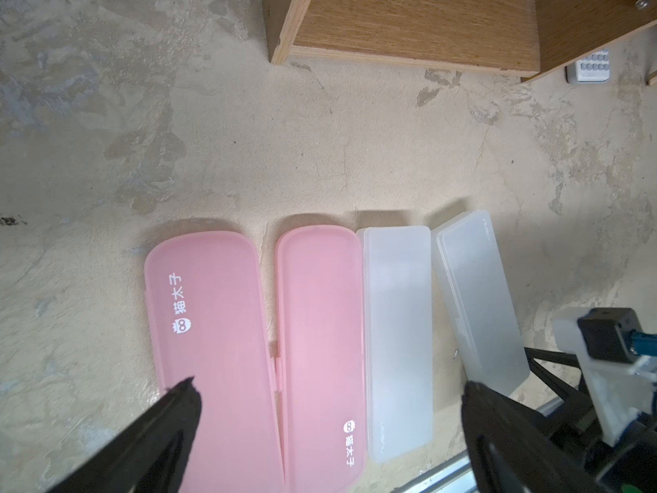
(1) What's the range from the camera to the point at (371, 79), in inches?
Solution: approx. 10.0 in
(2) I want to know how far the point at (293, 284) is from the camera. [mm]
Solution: approx. 220 mm
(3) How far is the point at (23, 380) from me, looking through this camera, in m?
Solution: approx. 0.177 m
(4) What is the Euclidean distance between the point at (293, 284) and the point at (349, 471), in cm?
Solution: approx. 16.5 cm
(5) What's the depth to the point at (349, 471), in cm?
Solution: approx. 24.5 cm
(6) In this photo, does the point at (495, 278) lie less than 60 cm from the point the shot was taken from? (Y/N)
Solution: Y
